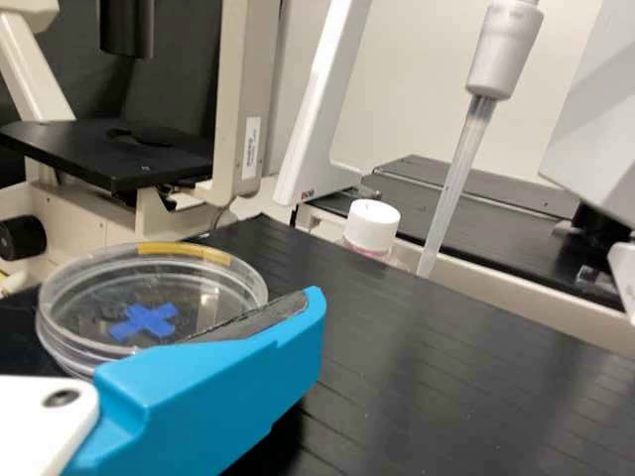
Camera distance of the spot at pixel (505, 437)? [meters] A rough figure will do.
approximately 0.18 meters
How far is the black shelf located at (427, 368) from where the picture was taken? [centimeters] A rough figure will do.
approximately 22 centimeters
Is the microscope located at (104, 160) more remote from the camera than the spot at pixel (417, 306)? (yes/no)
yes
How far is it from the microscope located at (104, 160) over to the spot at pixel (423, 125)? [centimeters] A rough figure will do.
approximately 101 centimeters
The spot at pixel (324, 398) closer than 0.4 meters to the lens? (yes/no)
yes
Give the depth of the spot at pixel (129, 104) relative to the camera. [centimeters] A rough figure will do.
approximately 110 centimeters
